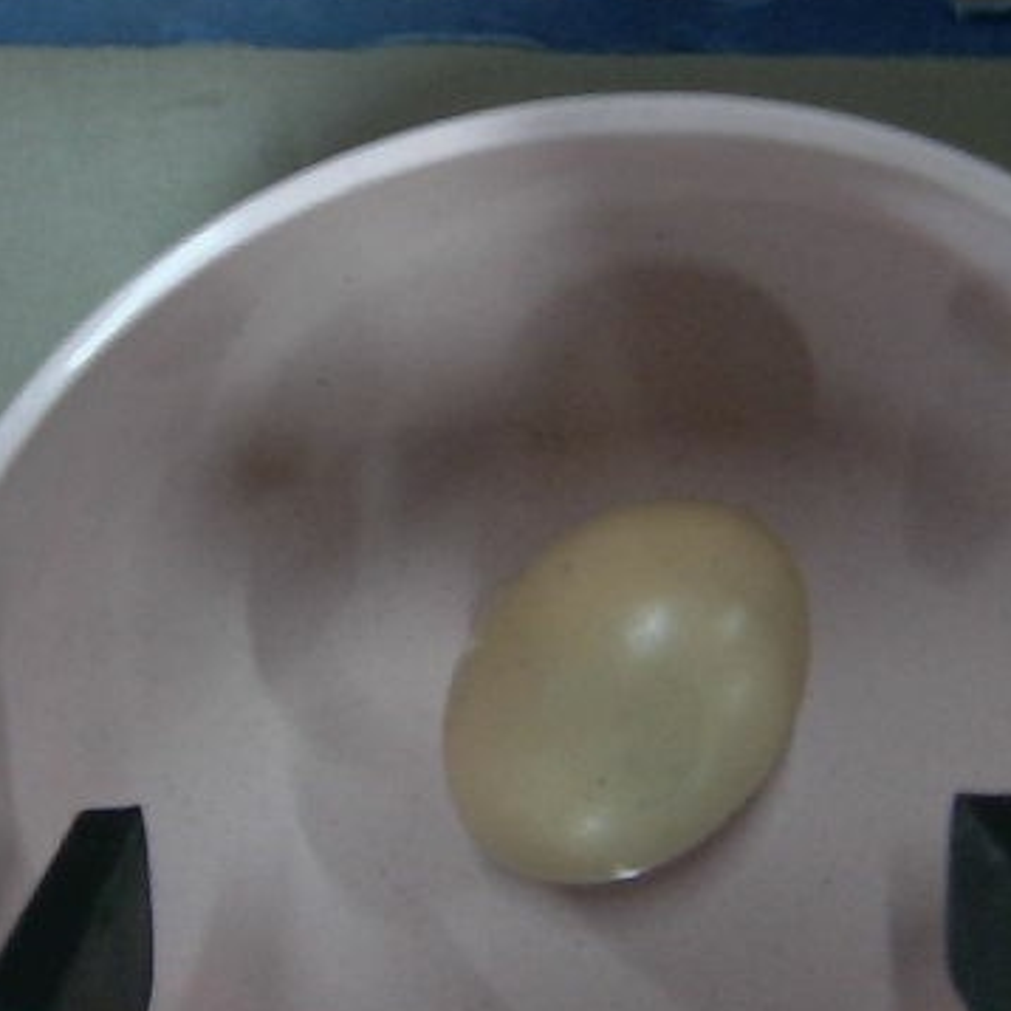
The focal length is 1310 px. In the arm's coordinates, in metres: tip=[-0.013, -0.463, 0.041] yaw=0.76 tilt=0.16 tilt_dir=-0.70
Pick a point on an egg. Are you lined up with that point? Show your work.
Egg: pixel (628, 690)
Going straight down, the gripper lands at: (532, 800)
Error right in the picture ~ 0.012 m
Error up in the picture ~ 0.014 m
Picture right, in the arm's axes = (cos(yaw), sin(yaw)) = (cos(0.76), sin(0.76)) = (0.725, 0.689)
Picture up, in the arm's axes = (-sin(yaw), cos(yaw)) = (-0.689, 0.725)
Move = error right * picture right + error up * picture up = 0.012 * (0.725, 0.689) + 0.014 * (-0.689, 0.725) = (-0.001, 0.018) m
Target = tip + move = (-0.013, -0.463) + (-0.001, 0.018) = (-0.014, -0.445) m
Distance to move = sqrt((-0.001)**2 + 0.018**2) = 0.018 m
Lined up (within 0.02 m)? 0.018 < 0.02, so yes
